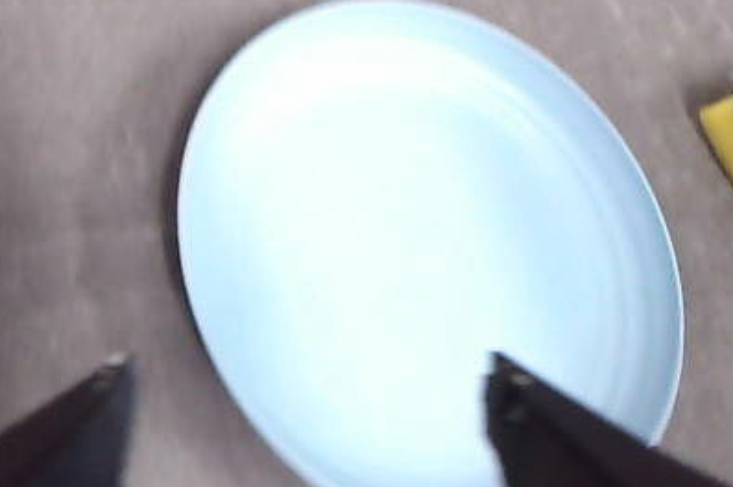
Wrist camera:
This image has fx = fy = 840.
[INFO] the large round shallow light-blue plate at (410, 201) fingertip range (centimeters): 22
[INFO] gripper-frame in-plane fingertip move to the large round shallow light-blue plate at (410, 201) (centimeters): right: 4; down: 4
